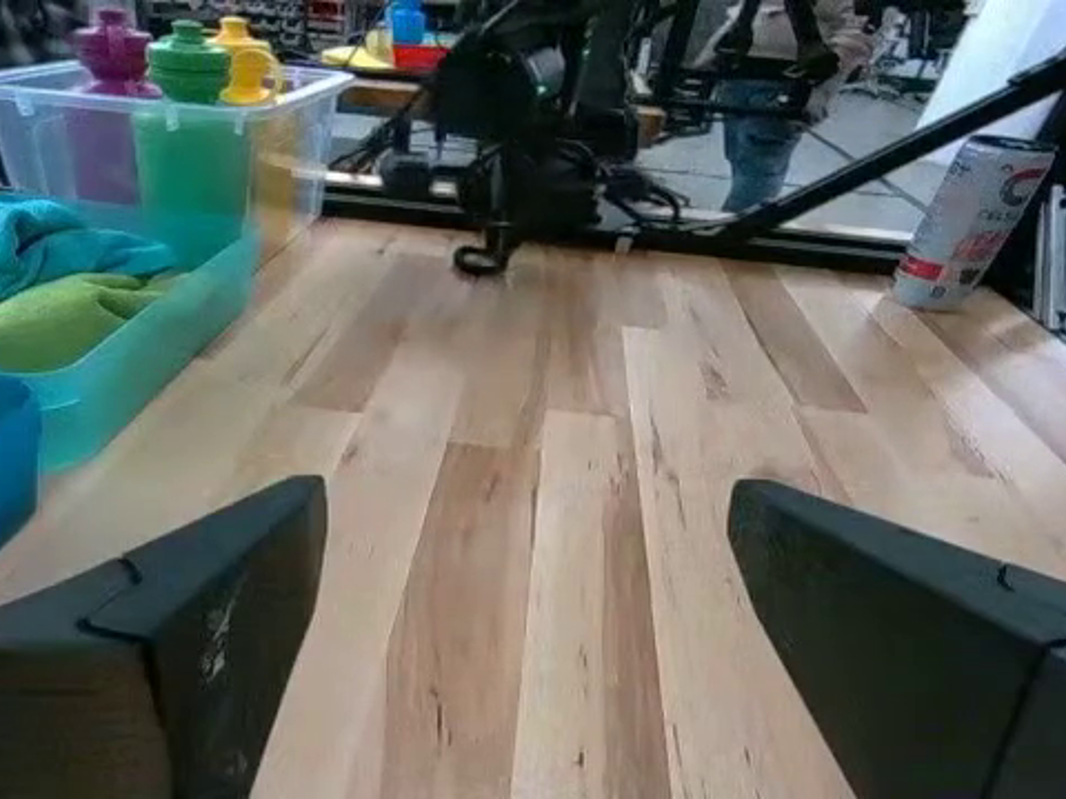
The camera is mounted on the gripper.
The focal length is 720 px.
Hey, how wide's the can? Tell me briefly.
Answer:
Around 8.1 centimetres, I'd say.
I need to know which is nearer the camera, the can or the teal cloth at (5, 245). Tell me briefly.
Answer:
The teal cloth sits closer.
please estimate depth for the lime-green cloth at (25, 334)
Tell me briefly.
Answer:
Roughly 40.1 centimetres from the viewpoint.
